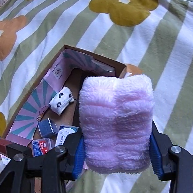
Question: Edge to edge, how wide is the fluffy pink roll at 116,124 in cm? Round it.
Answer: approx. 5 cm

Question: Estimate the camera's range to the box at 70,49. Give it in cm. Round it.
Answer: approx. 33 cm

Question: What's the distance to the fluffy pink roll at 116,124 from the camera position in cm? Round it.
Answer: approx. 9 cm

